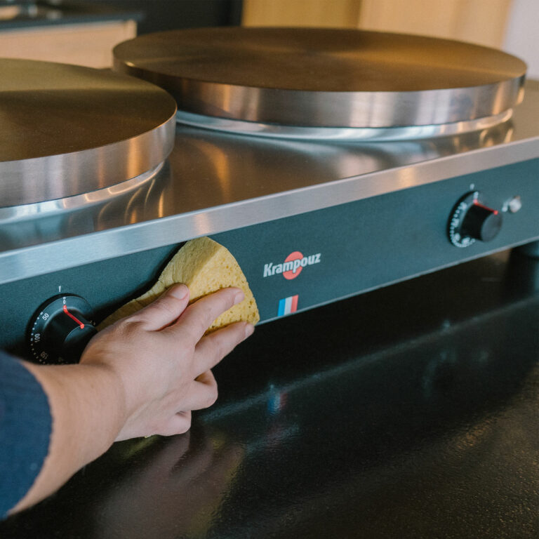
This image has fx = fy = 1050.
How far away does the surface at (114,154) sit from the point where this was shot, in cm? I'd say 78 centimetres.
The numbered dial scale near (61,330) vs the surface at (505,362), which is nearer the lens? It looks like the numbered dial scale near (61,330) is nearer.
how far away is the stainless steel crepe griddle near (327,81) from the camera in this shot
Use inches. That's 39 inches.
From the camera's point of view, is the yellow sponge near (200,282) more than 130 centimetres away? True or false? false
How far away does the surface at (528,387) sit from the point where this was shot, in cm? Roughly 96 centimetres.
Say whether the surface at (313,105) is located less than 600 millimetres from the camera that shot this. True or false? false
